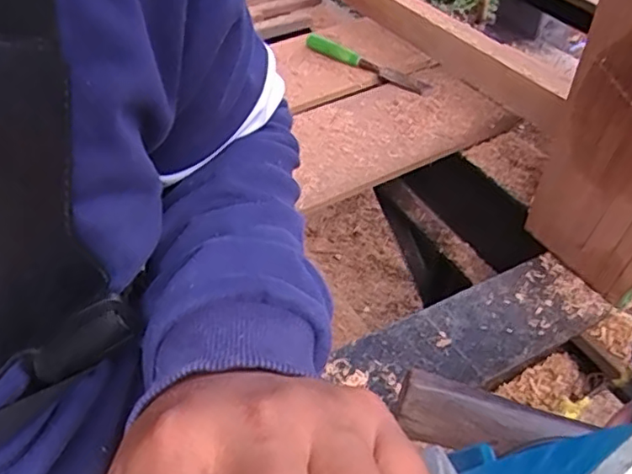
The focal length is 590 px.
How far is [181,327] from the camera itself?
0.237m

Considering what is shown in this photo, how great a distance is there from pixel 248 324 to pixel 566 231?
1.754 ft

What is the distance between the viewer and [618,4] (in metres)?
0.517

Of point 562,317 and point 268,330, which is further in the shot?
point 562,317

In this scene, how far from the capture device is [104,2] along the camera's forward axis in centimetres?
19.0

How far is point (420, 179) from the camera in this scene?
3.381 feet

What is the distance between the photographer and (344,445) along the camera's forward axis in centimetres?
15.9

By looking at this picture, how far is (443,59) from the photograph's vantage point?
38.39 inches

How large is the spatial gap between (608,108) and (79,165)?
1.689 feet

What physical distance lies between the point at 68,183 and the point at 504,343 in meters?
0.514

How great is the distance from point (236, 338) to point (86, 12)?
0.421 feet

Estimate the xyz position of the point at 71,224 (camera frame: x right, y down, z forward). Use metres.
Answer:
(-0.082, -0.004, 0.196)

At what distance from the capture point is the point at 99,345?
0.799ft

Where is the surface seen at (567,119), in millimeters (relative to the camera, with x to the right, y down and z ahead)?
(262, -122, 621)

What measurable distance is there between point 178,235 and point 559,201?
51.2 centimetres

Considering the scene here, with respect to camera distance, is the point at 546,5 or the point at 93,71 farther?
the point at 546,5

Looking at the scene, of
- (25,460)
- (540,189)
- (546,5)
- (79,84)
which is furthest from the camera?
(546,5)

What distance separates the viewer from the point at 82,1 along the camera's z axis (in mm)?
185

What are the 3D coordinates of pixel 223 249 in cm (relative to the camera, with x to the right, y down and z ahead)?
(-4.1, 0.6, 26.4)

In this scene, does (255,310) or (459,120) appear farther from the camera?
(459,120)

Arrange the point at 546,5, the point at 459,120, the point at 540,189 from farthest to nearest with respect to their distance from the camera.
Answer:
the point at 546,5 → the point at 459,120 → the point at 540,189

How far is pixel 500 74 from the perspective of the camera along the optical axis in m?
0.870

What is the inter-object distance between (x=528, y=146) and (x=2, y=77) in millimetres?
783
